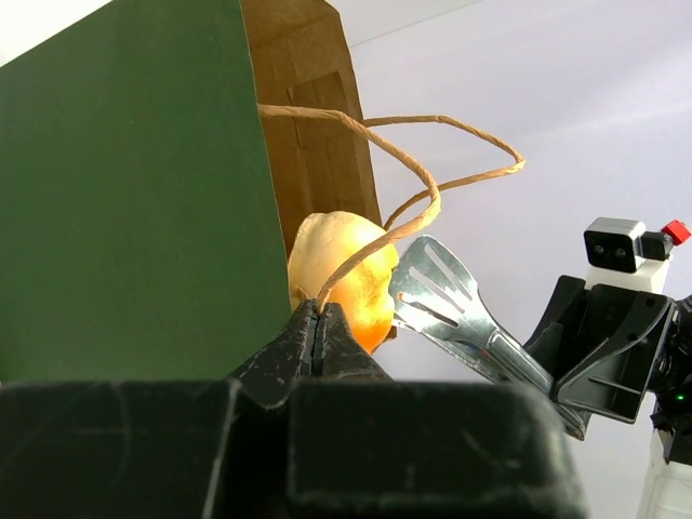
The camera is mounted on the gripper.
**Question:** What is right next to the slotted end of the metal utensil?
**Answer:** A rounded, pale yellow-orange item

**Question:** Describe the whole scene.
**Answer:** A green bag with a brown inside and twisted handles fills the left side, with a rounded yellow-orange item at its opening. On the right, a black robotic gripper holds a slotted metal utensil up to the item. Dark gripper parts are in the foreground, and the background is plain and whitish.

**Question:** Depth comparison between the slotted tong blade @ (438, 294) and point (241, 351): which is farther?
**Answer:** the slotted tong blade @ (438, 294)

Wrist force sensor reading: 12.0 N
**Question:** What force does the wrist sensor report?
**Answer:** 12.0 N

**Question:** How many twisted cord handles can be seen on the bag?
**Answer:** Two

